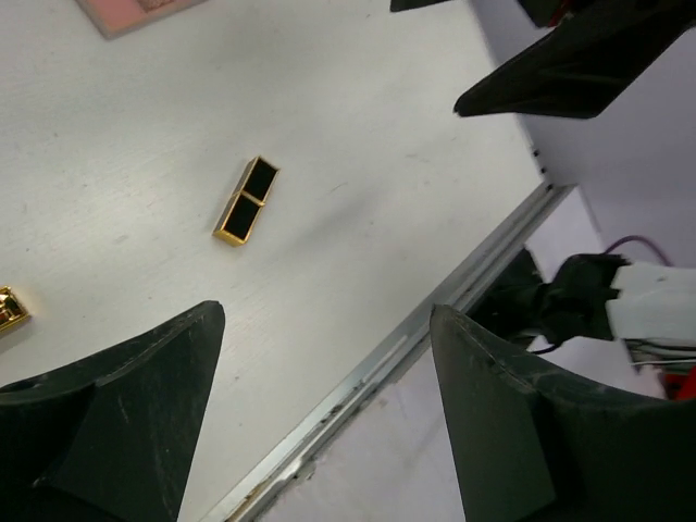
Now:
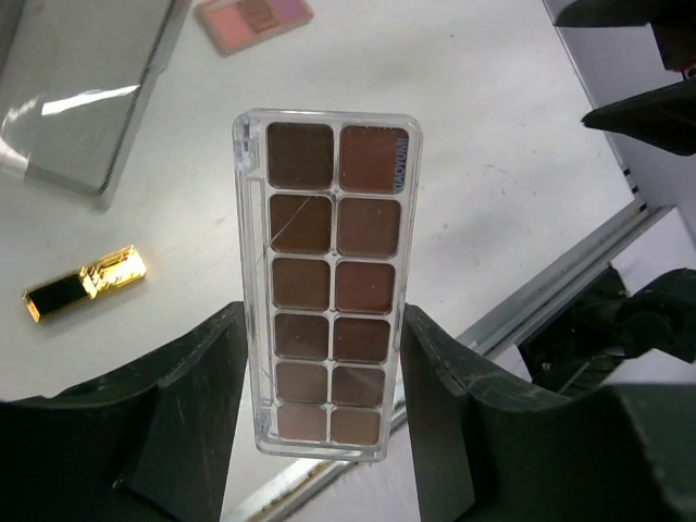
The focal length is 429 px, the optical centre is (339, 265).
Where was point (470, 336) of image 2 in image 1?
[403, 329]
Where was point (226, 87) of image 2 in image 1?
[115, 78]
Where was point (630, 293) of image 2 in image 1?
[541, 273]
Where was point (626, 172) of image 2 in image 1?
[536, 153]
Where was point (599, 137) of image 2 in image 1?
[510, 120]
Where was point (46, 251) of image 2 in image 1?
out of view
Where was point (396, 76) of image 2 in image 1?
[312, 62]
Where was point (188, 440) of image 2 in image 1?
on the gripper
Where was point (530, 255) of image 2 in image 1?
[453, 243]
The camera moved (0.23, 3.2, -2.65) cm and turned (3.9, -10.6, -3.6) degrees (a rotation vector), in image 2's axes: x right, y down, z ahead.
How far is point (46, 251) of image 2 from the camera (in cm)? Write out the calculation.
Same point in image 1: out of view, so can't triangulate
Depth by eye ≈ 30.9 cm
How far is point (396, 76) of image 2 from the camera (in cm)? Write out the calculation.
Same point in image 1: (312, 62)
Lens distortion: small
Corrected for the turn = (312, 62) rotated by (-3.9, 10.6, 3.6) degrees = (403, 96)
Disparity in y = 96 − 76 = 20 px
Pixels from centre = 96 − 265 = -169 px
Depth = (focal length × move down − pixels from centre × move ahead) / disparity = (429 × 3.2 − (-169) × (-2.65)) / 20 = (1372.8 − 447.85) / 20 = 924.95 / 20 = 46.2 cm
